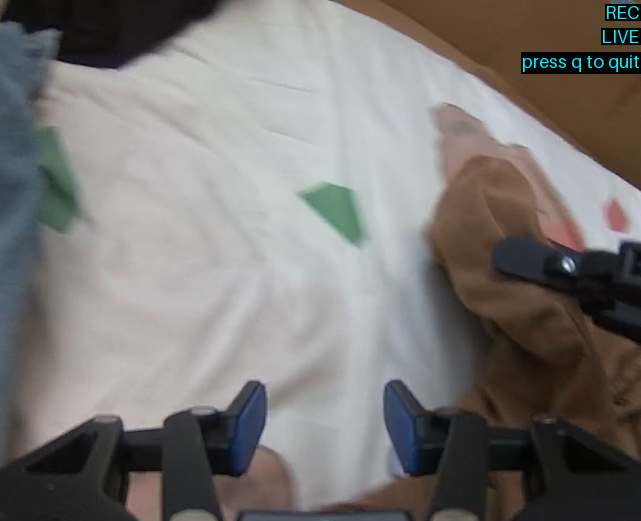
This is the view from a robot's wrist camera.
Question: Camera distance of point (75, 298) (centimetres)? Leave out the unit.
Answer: 19.7

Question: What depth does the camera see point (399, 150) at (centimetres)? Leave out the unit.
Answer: 36.4

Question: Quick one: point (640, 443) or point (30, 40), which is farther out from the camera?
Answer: point (640, 443)

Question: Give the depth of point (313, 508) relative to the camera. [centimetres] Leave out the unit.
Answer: 20.1

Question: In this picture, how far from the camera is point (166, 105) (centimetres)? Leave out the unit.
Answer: 28.3

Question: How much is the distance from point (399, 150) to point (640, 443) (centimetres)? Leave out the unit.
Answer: 35.1

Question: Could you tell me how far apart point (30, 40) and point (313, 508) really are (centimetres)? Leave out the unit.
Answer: 36.2

